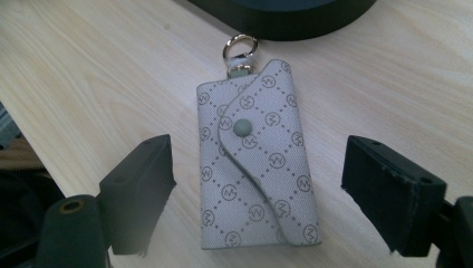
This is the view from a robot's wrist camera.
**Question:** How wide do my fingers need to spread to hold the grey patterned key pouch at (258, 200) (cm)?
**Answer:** 6.0 centimeters

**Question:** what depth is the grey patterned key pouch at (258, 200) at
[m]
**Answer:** 0.128 meters

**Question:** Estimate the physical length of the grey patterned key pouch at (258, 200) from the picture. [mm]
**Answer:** 99 millimeters

